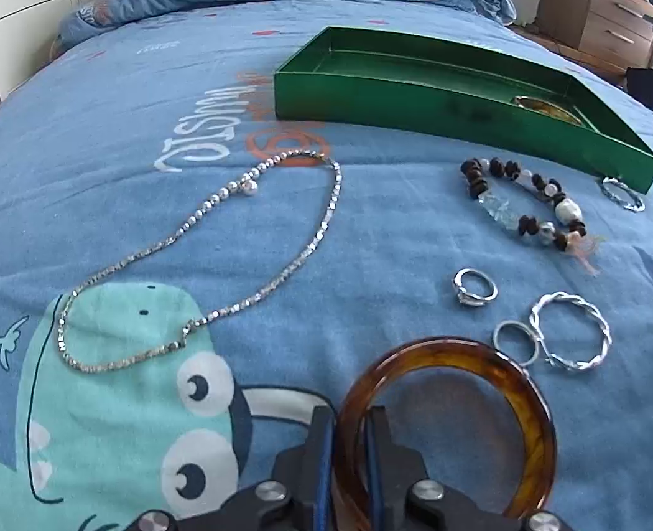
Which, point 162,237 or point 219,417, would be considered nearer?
point 219,417

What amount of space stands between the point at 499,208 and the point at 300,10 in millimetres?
800

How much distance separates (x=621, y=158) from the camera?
216 mm

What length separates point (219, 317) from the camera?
0.145 meters

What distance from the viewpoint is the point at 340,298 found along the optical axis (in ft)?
0.497

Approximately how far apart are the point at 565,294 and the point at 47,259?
265 millimetres

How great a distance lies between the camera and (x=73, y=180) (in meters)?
0.222

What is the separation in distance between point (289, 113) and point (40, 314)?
0.652ft

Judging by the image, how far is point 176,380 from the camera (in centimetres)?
12.8

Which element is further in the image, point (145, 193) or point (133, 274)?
point (145, 193)

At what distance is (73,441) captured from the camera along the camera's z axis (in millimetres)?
109

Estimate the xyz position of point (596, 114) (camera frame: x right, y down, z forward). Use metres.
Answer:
(0.275, -0.170, 0.304)

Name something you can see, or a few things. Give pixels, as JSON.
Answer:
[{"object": "twisted silver bangle", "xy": [572, 338]}, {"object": "amber bangle", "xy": [511, 388]}, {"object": "beaded bracelet", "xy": [523, 195]}, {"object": "silver chain necklace", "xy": [206, 264]}]

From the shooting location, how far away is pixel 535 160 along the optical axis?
233 millimetres

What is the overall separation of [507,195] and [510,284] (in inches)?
2.65

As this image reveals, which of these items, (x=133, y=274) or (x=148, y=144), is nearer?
(x=133, y=274)

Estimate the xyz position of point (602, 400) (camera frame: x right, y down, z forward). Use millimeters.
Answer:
(111, 51, 117)

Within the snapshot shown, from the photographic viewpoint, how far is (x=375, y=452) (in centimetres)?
8.6
